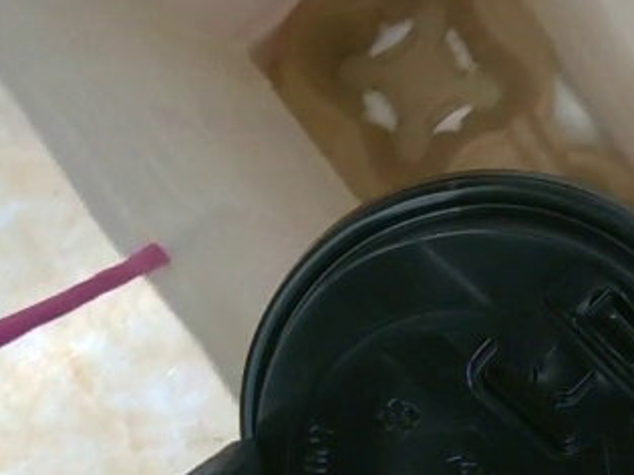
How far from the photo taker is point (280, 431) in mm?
145

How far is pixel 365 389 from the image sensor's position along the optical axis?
14.1 centimetres

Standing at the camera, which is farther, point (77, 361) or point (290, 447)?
point (77, 361)

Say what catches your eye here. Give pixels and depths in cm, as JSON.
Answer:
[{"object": "takeout coffee", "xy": [494, 417], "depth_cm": 13.6}, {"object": "pulp cup carrier", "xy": [407, 63], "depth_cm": 40.7}]

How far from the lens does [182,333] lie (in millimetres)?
431

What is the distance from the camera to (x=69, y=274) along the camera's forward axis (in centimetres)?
43.2

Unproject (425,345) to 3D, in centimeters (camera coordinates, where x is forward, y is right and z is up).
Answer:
(13.8, 1.7, -1.7)

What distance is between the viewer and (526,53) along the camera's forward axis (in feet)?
1.30

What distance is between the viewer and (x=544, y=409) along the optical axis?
0.440 ft

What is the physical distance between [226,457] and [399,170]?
288 mm

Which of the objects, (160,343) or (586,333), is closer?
(586,333)

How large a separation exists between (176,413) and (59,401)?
52mm

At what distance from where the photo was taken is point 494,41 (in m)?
0.40

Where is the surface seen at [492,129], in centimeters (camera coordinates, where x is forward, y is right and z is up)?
(40.4, 8.1, 5.0)

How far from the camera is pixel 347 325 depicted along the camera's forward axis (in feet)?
0.46

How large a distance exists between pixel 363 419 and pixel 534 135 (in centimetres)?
28.7

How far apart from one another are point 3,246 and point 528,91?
24.7 cm

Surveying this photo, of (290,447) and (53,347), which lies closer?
(290,447)
